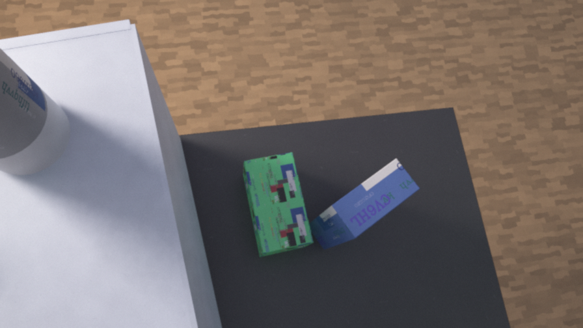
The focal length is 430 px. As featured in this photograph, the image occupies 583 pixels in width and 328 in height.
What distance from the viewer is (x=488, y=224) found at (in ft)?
5.023

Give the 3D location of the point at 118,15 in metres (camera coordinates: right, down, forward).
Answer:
(-0.628, -0.541, 1.570)

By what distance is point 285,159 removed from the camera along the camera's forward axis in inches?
21.84

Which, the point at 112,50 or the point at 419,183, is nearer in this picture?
the point at 112,50

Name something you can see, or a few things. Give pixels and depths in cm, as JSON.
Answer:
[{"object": "box", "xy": [276, 204], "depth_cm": 53.8}]

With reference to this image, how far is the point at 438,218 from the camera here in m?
0.638

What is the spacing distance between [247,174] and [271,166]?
0.032 metres

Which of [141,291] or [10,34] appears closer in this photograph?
[141,291]

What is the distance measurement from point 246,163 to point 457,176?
0.330 m

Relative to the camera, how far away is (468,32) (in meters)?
1.735

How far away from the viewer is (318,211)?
619 millimetres

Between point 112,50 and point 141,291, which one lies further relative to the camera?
point 112,50

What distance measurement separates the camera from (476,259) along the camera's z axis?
62.9cm

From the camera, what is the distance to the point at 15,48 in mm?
326

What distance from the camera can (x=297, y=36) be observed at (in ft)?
5.371

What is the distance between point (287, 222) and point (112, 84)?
0.909 ft

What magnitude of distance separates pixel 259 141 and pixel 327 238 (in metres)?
0.180

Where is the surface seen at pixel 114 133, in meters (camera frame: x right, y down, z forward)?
(-0.130, -0.022, 0.318)
